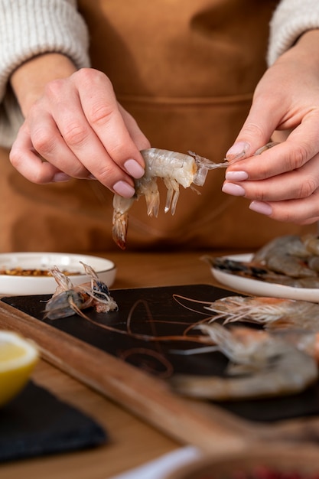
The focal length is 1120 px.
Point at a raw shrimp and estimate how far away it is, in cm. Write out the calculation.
Location: (172, 181)
Endpoints: (112, 229), (198, 155)
Span in the image = sqrt((198 - 112)^2 + (229 - 155)^2) = 113 px
Physical span: about 7.7 cm
Depth = focal length * physical span / span in the image = 1120 * 7.7 / 113 = 76.3 cm
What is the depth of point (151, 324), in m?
0.66
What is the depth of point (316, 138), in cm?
74.4
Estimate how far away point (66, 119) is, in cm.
74.0
